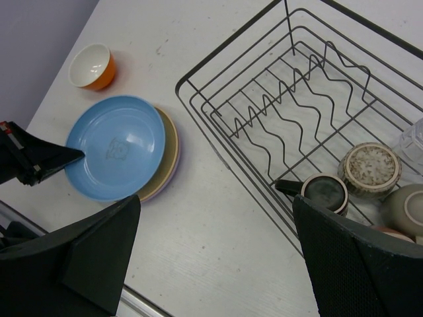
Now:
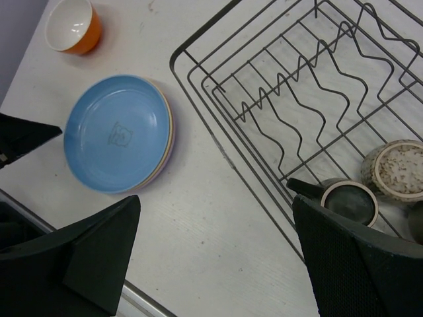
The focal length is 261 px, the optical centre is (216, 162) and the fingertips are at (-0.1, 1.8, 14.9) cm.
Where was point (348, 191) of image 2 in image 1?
[323, 181]
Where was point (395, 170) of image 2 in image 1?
[363, 167]
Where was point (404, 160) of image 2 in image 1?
[369, 158]
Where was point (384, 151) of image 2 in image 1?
[352, 152]
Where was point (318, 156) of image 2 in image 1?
[301, 164]
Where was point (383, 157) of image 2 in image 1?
[352, 157]
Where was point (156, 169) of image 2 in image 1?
[158, 181]
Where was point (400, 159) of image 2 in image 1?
[366, 158]
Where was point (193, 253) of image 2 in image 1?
[194, 258]
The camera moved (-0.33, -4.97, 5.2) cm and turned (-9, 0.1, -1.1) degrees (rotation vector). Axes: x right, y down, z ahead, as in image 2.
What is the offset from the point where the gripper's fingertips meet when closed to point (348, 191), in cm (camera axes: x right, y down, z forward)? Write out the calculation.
In image 1: (323, 181)
Lens distortion: small
Corrected for the turn = (323, 181) rotated by (9, -0.1, 1.1) degrees = (323, 142)
Parallax in y = 142 − 191 = -49 px
Pixels from centre = 142 − 162 = -20 px
Depth = (focal length × move down − pixels from centre × move ahead) / parallax = (261 × (-4.97) − (-20) × 5.2) / (-49) = (-1297.17 − (-104)) / (-49) = -1193.17 / (-49) = 24.4 cm
Right of the camera = (x − centre x) × depth / focal length = (348 − 216) × 24.4 / 261 = 12.3 cm
Down from the camera = (y − centre y) × depth / focal length = (191 − 162) × 24.4 / 261 = 2.7 cm
Offset = (right, down, depth) − fingertips = (12.3, 2.7, 24.4) − (-0.1, 1.8, 14.9) = (12.4, 0.9, 9.5) cm
Between the fingers? no
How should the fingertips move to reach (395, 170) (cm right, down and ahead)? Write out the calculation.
In image 1: (363, 167)
Lens distortion: small
Corrected for the turn = (363, 167) rotated by (9, -0.1, 1.1) degrees = (364, 129)
Parallax in y = 129 − 170 = -41 px
Pixels from centre = 129 − 162 = -33 px
Depth = (focal length × move down − pixels from centre × move ahead) / parallax = (261 × (-4.97) − (-33) × 5.2) / (-41) = (-1297.17 − (-171.6)) / (-41) = -1125.57 / (-41) = 27.5 cm
Right of the camera ≈ 19.1 cm
Down from the camera ≈ 0.8 cm
Offset = (right, down, depth) − fingertips = (19.1, 0.8, 27.5) − (-0.1, 1.8, 14.9) = (19.2, -1.0, 12.6) cm
Between the fingers? no
